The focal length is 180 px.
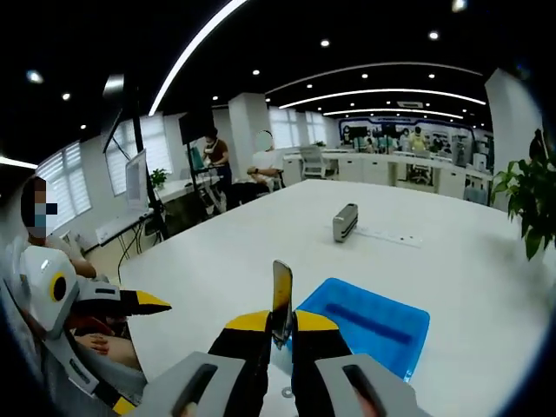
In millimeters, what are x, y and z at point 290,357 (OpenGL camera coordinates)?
(13, -182, -196)

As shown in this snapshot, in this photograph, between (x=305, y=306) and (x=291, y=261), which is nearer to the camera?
(x=305, y=306)

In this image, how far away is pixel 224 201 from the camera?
2.527 metres

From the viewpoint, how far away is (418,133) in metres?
3.337

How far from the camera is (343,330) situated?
220 mm

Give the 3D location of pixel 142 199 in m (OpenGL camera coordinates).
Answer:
(-0.527, 0.084, -0.555)

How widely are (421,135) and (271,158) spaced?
13.562ft

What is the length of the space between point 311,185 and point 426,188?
3.874 meters

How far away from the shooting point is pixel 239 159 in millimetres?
4031

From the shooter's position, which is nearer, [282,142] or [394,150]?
[394,150]

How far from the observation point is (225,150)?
235.4cm

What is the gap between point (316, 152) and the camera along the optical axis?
2741 mm

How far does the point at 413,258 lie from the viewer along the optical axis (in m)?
0.329

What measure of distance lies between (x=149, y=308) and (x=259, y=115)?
4.204 meters

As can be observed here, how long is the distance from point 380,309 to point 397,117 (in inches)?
258.26

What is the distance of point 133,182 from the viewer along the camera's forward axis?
0.604 m

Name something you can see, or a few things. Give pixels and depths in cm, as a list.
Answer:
- tweezers (281, 295): 8.3 cm

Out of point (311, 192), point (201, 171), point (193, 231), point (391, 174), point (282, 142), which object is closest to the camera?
point (193, 231)
